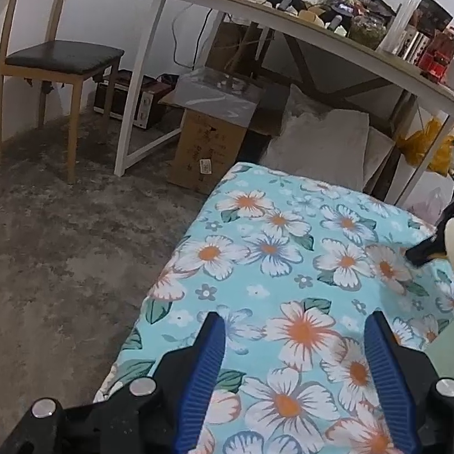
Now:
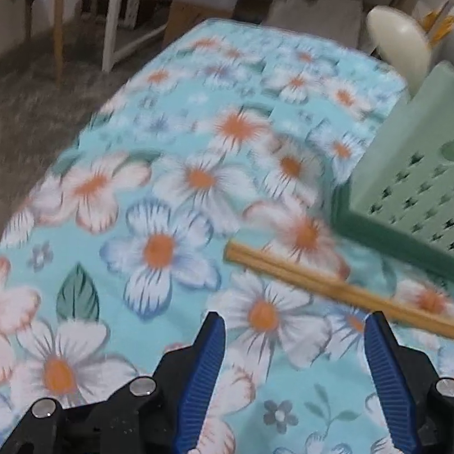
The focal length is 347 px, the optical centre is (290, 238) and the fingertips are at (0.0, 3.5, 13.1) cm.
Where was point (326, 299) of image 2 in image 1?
out of view
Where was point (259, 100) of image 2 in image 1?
[318, 293]
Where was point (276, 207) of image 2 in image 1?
[353, 422]
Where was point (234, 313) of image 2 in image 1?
out of view
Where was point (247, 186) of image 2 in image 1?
[327, 405]
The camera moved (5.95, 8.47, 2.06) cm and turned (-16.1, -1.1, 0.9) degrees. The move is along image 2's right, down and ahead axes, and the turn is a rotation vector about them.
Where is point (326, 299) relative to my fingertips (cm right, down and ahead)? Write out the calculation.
Match in image 1: out of view, so can't triangulate
Depth ≈ 20.8 cm
Right of the camera = (x - centre x) · depth / focal length = (326 - 290) · 20.8 / 347 = 2.2 cm
Down from the camera = (y - centre y) · depth / focal length = (299 - 238) · 20.8 / 347 = 3.7 cm
From the fingertips = (right, down, depth) - fingertips = (2.2, 3.7, 20.8) - (0.0, 3.5, 13.1) = (2.2, 0.2, 7.7) cm
If I closed now, would that point be between the fingertips? no
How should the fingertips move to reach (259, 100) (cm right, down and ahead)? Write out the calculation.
Match in image 1: (318, 293)
Lens distortion: too large to triangulate
Depth ≈ 29.6 cm
Right of the camera ≈ -2.8 cm
Down from the camera ≈ -12.5 cm
From the fingertips = (right, down, depth) - fingertips = (-2.8, -12.5, 29.6) - (0.0, 3.5, 13.1) = (-2.8, -16.0, 16.5) cm
If I closed now, would that point be between the fingertips? no
